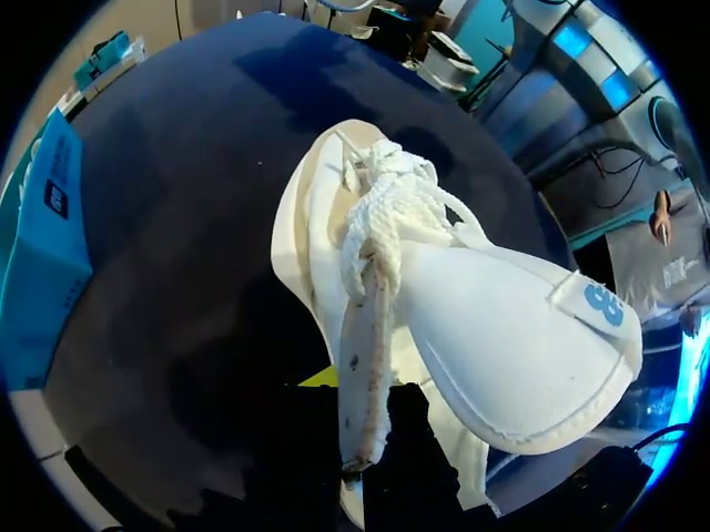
How much distance lies between the spot at pixel (x=540, y=175) and the spot at pixel (x=195, y=410), point to point, in inches? Digits only. 40.0
Determine the distance from the spot at pixel (x=394, y=190) to the spot at pixel (x=212, y=396). Give it in inches. Digits only. 8.6
What's the distance from my viewpoint to the spot at pixel (x=163, y=296), in inches? Digits only. 6.8
Please report the distance between the lens and the spot at pixel (x=195, y=410). Give it in inches. Digits only. 6.1
Depth to the spot at pixel (x=394, y=190), please. Give it in inches. Digits only. 3.6
Quick one: depth of the spot at pixel (x=242, y=449), in inches? Digits only. 6.1
